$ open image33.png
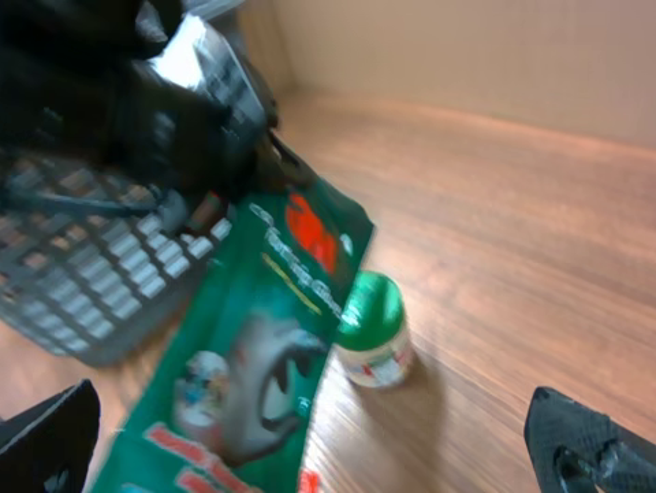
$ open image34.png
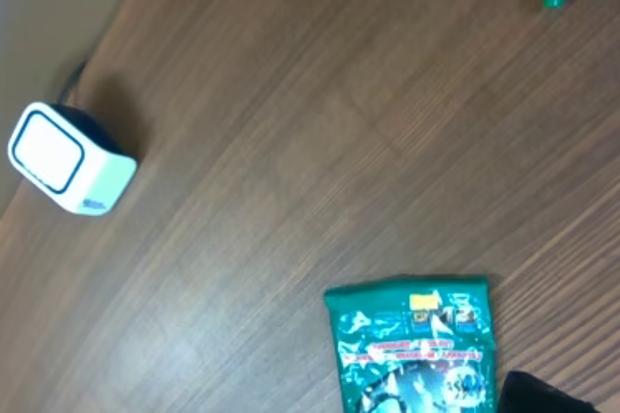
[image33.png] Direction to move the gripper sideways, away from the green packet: right.
